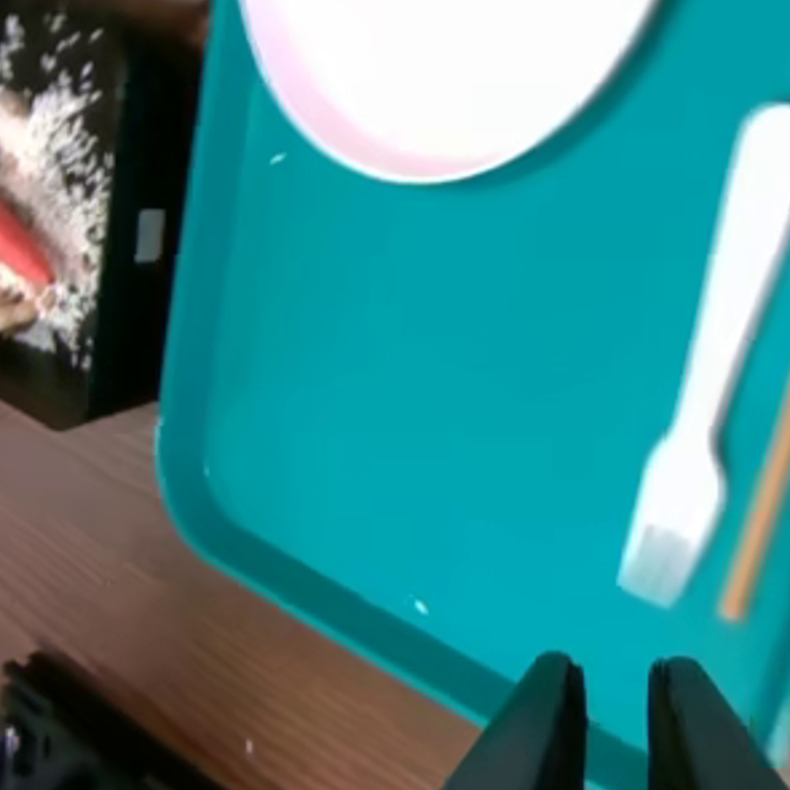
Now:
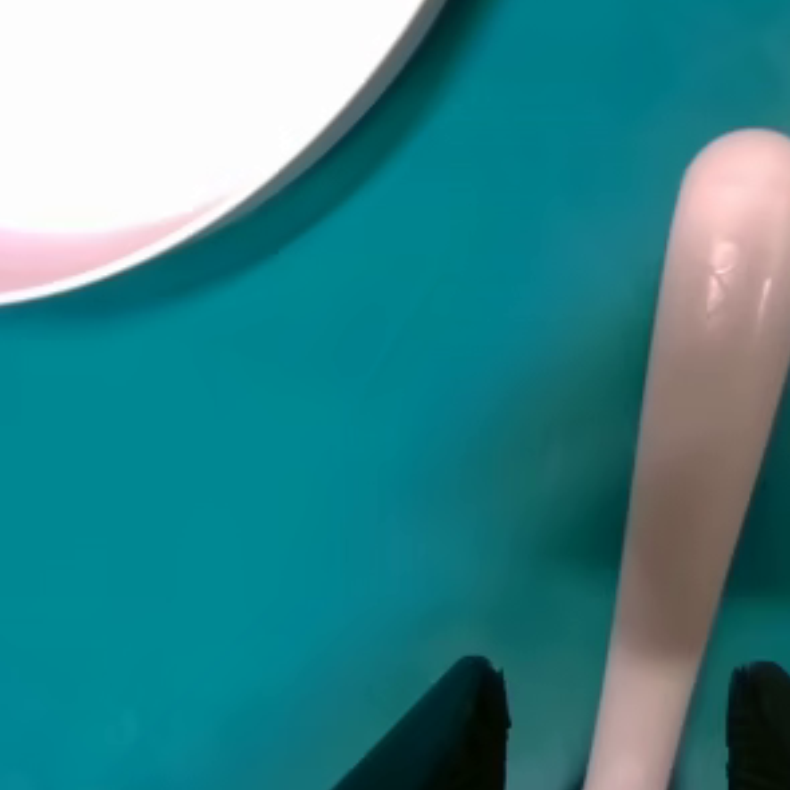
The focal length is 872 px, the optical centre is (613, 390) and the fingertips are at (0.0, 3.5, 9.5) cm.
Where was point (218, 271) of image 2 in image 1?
[533, 166]
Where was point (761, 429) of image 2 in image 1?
[771, 257]
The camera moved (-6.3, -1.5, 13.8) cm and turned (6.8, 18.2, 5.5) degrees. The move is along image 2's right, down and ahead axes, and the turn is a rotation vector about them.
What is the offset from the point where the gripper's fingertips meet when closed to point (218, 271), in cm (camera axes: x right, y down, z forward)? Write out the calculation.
In image 1: (533, 166)
Lens distortion: small
Without the rotation = (533, 166) rotated by (-6.8, -18.2, -5.5) degrees = (222, 283)
Parallax in y = 283 - 271 = 12 px
Pixels from centre = 283 - 390 = -107 px
Depth = (focal length * move down - pixels from centre * move ahead) / parallax = (872 * (-1.5) - (-107) * 13.8) / 12 = (-1308 - (-1476.6)) / 12 = 168.6 / 12 = 14.0 cm
Right of the camera = (x - centre x) * depth / focal length = (218 - 613) * 14.0 / 872 = -6.3 cm
Down from the camera = (y - centre y) * depth / focal length = (271 - 390) * 14.0 / 872 = -1.9 cm
From the fingertips = (right, down, depth) - fingertips = (-6.3, -1.9, 14.0) - (0.0, 3.5, 9.5) = (-6.3, -5.4, 4.5) cm
Between the fingers? no
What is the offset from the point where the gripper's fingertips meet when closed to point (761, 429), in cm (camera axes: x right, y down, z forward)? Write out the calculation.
In image 1: (771, 257)
Lens distortion: small
Without the rotation = (771, 257) rotated by (-6.8, -18.2, -5.5) degrees = (483, 362)
Parallax in x = 483 - 761 = -278 px
Pixels from centre = 483 - 613 = -130 px
Depth = (focal length * move right - pixels from centre * move ahead) / parallax = (872 * (-6.3) - (-130) * 13.8) / (-278) = (-5493.6 - (-1794)) / (-278) = -3699.6 / (-278) = 13.3 cm
Right of the camera = (x - centre x) * depth / focal length = (761 - 613) * 13.3 / 872 = 2.3 cm
Down from the camera = (y - centre y) * depth / focal length = (429 - 390) * 13.3 / 872 = 0.6 cm
From the fingertips = (right, down, depth) - fingertips = (2.3, 0.6, 13.3) - (0.0, 3.5, 9.5) = (2.3, -2.9, 3.8) cm
Between the fingers? no
